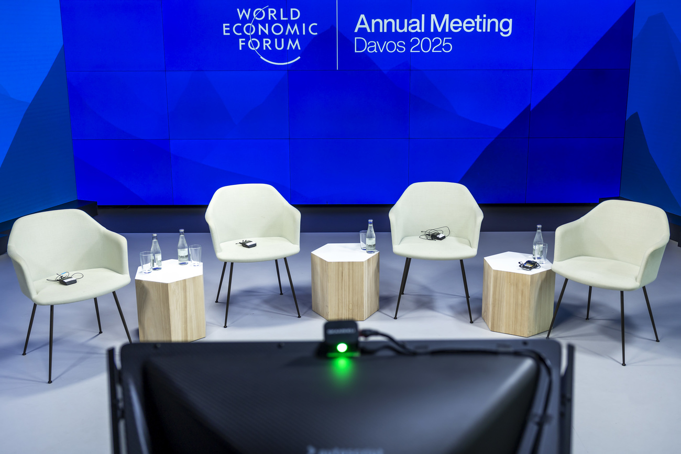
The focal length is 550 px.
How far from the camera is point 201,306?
3.61 metres

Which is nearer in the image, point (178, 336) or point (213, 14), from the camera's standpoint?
point (178, 336)

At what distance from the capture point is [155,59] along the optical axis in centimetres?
634

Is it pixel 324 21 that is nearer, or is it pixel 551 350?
pixel 551 350

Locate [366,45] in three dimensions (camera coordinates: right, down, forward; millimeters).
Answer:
(304, -2087, 6309)

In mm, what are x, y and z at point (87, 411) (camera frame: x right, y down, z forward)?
(-1269, 927, 2754)

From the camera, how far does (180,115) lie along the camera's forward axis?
6.49 m

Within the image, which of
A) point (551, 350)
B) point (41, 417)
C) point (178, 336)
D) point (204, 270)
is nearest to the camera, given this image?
point (551, 350)

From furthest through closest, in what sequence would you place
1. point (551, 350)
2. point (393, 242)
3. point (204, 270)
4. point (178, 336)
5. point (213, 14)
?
point (213, 14)
point (204, 270)
point (393, 242)
point (178, 336)
point (551, 350)

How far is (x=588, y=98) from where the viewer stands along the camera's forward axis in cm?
644

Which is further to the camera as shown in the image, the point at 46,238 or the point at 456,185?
the point at 456,185

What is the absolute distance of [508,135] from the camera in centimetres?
651

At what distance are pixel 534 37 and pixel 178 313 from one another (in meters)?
5.06

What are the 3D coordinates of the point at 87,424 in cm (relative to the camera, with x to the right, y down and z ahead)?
(-121, 95, 264)

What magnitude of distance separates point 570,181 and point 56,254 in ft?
18.4

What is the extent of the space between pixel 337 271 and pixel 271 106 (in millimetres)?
3209

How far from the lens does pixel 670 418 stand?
267 cm

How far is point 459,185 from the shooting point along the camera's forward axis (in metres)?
4.40

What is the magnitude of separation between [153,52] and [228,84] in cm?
91

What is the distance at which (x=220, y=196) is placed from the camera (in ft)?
14.3

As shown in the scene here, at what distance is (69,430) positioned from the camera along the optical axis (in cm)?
259

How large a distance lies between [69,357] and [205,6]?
4.40 meters

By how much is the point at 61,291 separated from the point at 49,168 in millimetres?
3680
